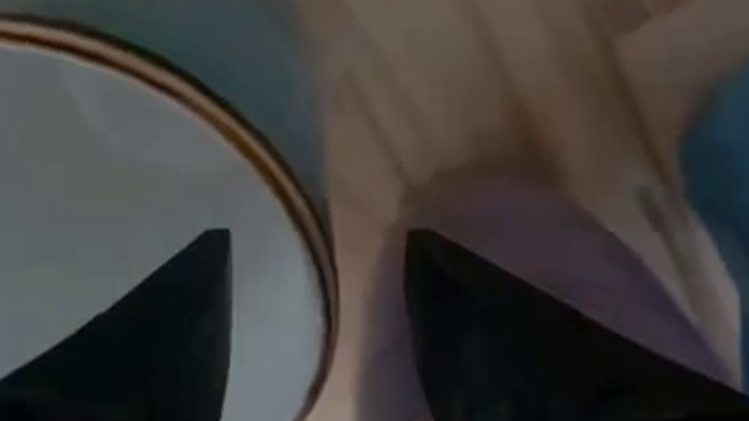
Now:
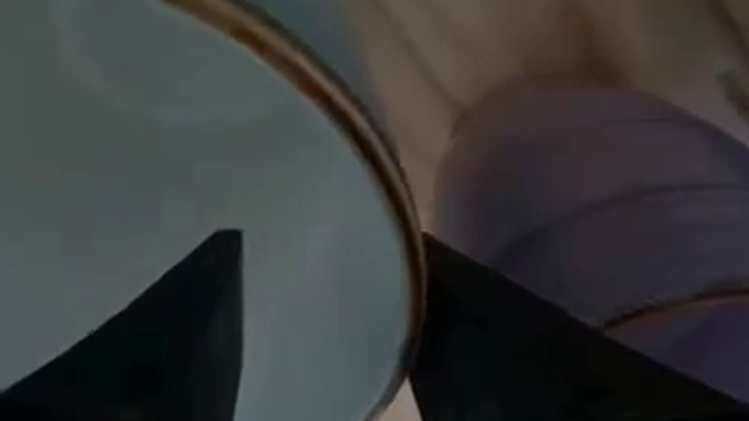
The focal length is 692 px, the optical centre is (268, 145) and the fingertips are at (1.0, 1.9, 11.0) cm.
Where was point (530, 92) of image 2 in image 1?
[474, 180]
